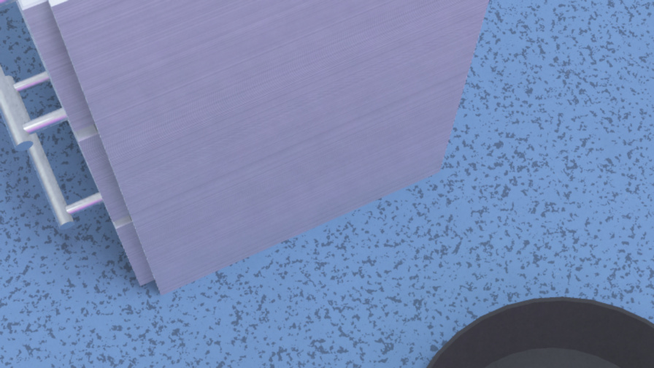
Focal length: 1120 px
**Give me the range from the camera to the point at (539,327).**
82.2 cm

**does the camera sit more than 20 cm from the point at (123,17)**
Yes

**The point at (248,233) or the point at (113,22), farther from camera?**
The point at (248,233)

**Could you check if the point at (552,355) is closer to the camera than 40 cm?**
No

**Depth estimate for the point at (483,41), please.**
94.2 cm

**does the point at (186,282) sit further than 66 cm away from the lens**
Yes

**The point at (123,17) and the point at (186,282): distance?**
37.6 cm

